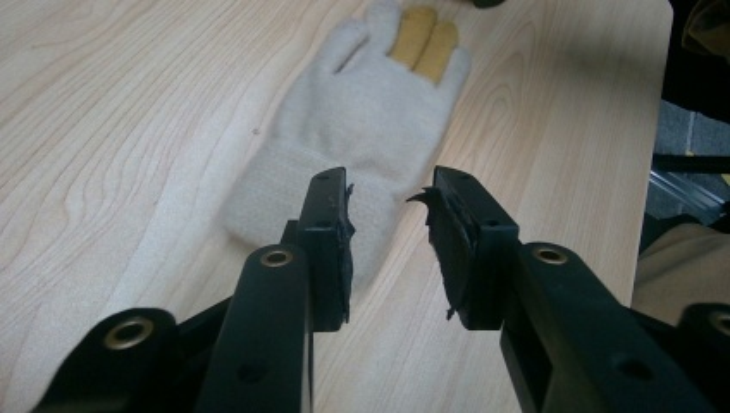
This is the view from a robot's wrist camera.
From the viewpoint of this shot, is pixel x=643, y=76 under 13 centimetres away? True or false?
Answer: false
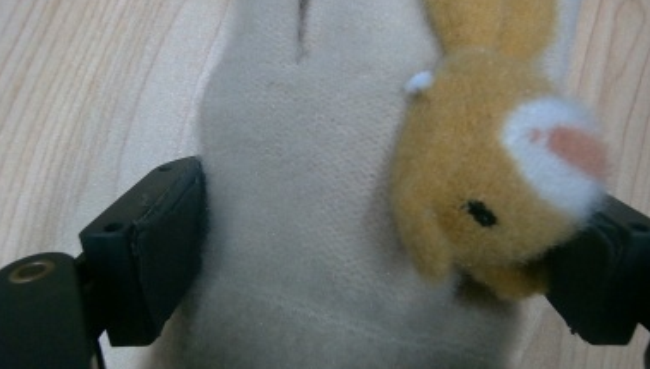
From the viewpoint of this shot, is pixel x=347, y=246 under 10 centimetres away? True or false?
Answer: true
